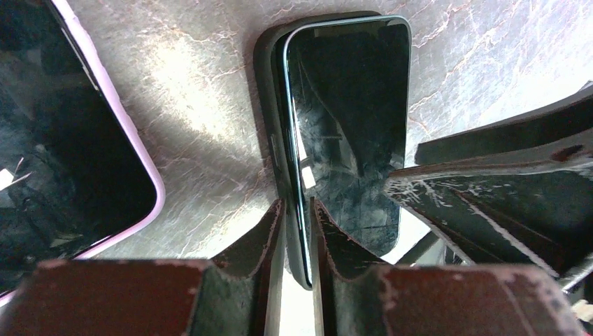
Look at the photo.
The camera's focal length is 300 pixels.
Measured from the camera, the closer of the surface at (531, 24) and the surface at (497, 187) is the surface at (497, 187).
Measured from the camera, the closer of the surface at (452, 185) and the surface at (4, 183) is the surface at (4, 183).
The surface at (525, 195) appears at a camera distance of 115 mm.
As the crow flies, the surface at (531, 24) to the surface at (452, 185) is 239 mm.
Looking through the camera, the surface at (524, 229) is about 119 mm away.
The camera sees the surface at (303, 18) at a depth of 134 mm.
